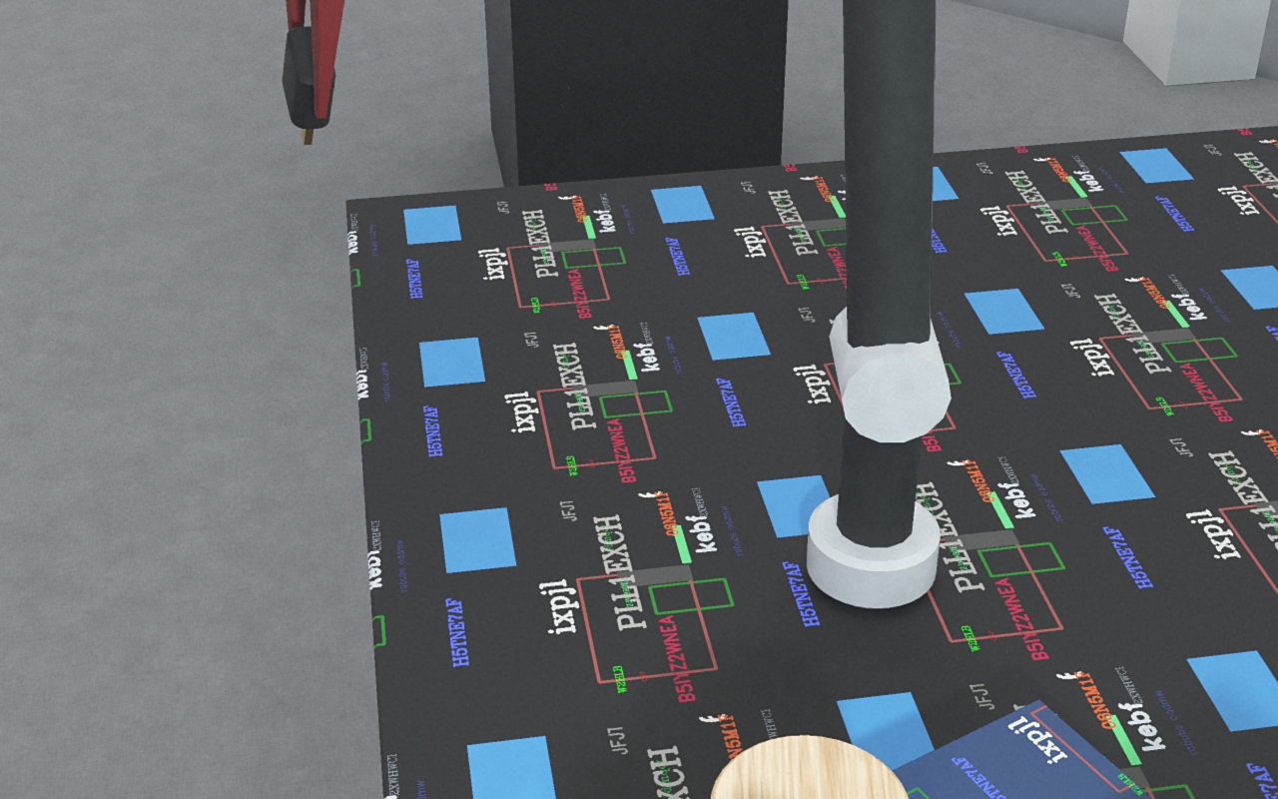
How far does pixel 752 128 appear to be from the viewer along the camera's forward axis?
3074 millimetres

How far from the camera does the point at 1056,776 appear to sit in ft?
2.74

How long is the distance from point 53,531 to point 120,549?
113 mm

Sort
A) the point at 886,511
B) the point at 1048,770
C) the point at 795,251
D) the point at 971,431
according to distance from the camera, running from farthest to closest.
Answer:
the point at 795,251 → the point at 971,431 → the point at 886,511 → the point at 1048,770

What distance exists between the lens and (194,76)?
3.86 meters

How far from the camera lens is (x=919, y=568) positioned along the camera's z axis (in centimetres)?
101.8

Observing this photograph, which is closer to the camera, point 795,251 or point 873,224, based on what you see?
point 873,224

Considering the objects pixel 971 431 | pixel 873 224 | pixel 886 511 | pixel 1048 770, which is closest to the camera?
pixel 1048 770

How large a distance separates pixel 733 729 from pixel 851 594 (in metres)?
0.12

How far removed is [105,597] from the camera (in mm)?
2449

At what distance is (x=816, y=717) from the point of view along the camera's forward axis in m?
0.96

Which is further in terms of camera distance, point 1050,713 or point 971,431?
point 971,431

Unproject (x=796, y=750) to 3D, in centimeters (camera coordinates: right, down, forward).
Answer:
(6.4, 14.2, 72.9)

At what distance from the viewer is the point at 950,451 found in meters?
1.16

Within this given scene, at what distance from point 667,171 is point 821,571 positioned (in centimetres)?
212.0

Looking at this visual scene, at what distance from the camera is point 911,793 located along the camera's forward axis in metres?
0.83

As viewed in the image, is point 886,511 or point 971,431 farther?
point 971,431

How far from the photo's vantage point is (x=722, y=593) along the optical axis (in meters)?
1.04

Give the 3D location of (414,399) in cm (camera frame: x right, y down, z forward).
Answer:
(-15.0, 0.0, 120.8)

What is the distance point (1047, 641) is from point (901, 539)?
0.10 m

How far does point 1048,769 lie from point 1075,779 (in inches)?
0.51

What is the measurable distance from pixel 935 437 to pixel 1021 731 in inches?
13.31

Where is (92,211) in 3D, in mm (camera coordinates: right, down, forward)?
(-1017, -350, 3358)
